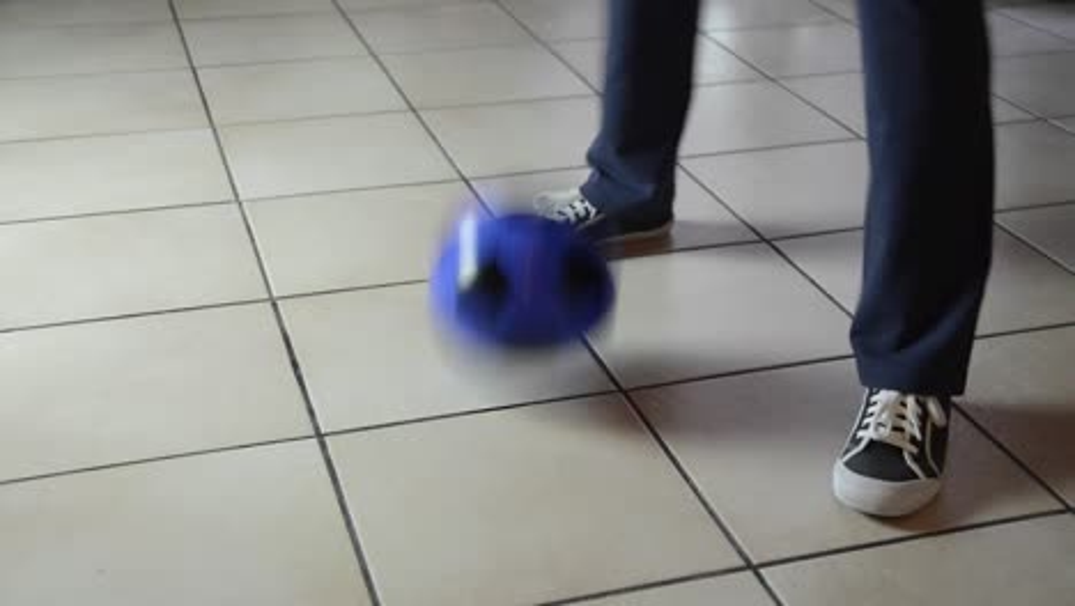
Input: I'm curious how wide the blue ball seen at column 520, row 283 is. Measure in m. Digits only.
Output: 0.19
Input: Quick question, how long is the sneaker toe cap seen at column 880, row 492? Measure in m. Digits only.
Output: 0.10
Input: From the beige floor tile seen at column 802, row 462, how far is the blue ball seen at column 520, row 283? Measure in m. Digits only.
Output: 0.34
